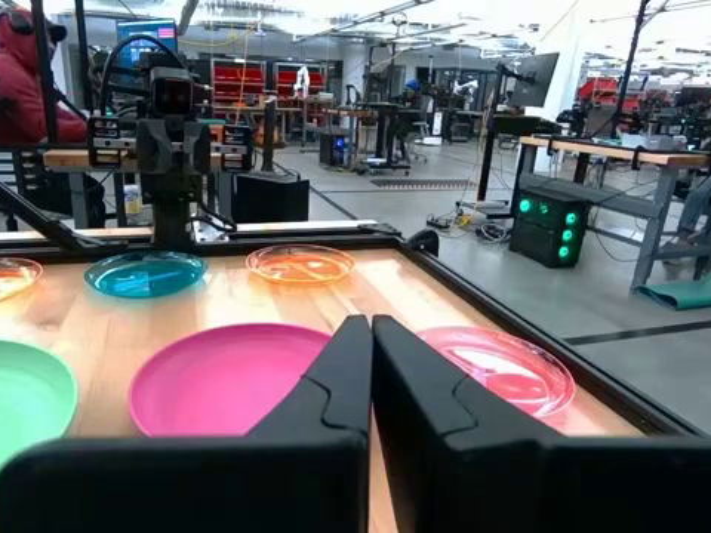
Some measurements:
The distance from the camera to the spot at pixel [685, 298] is 287 centimetres.
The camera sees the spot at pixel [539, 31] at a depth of 494 centimetres.
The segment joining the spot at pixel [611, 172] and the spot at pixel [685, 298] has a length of 136 centimetres.
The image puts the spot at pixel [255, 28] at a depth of 454 centimetres.
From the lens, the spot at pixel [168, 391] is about 39 centimetres away.
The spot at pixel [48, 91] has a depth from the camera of 159 centimetres.
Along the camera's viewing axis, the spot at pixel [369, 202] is 400 centimetres out.
